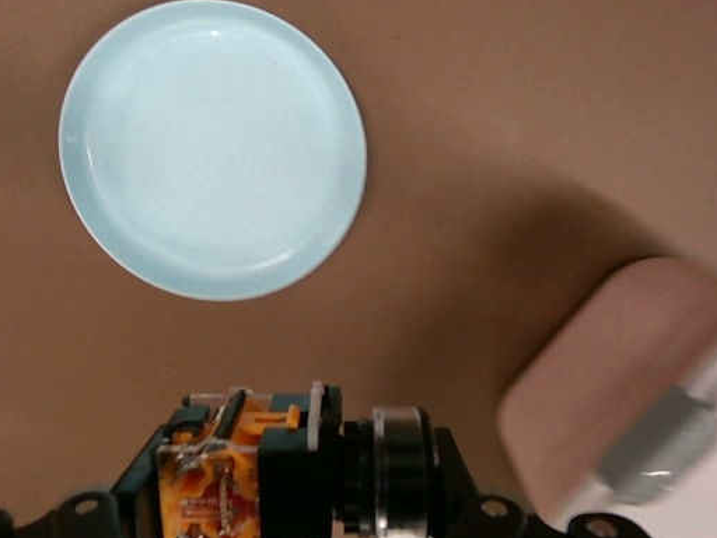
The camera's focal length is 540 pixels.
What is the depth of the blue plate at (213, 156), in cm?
32.7
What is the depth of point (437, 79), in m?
0.34
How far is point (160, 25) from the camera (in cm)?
30.9
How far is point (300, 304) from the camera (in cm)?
39.4
